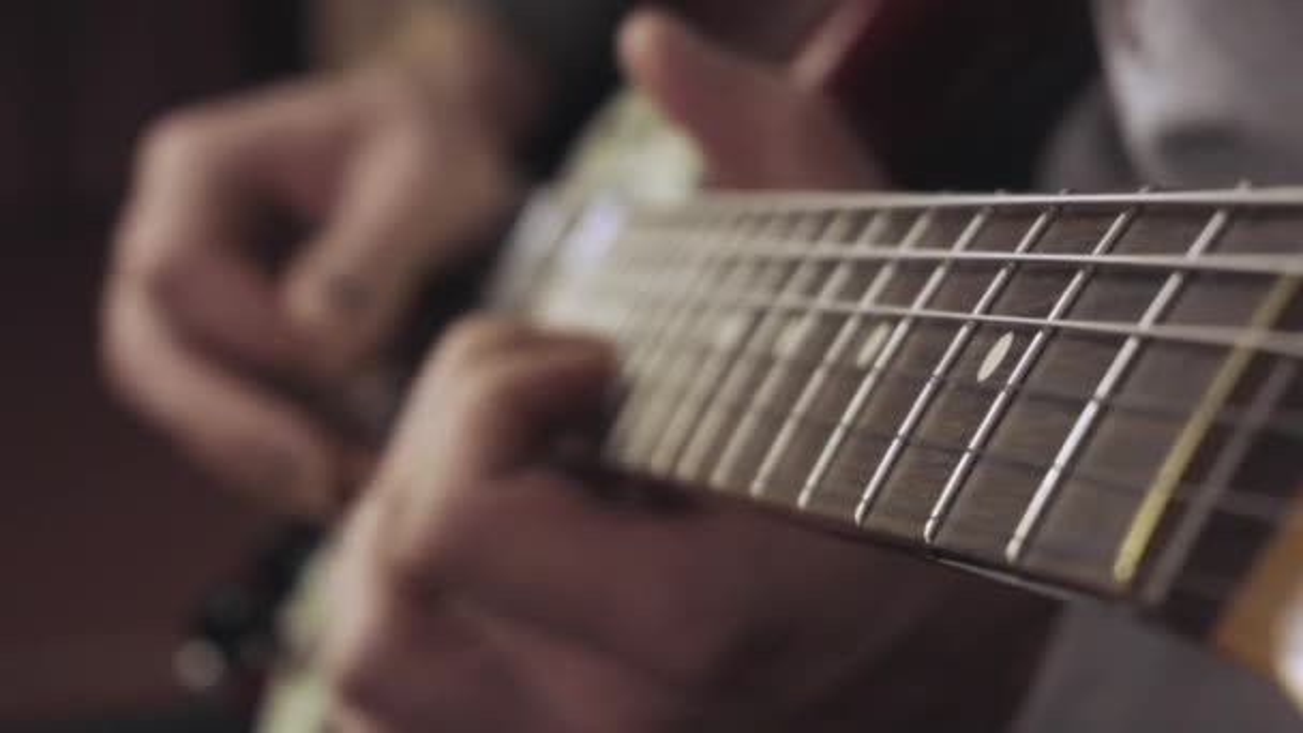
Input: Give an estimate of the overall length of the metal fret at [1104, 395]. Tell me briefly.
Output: Somewhere around 4.2 centimetres.
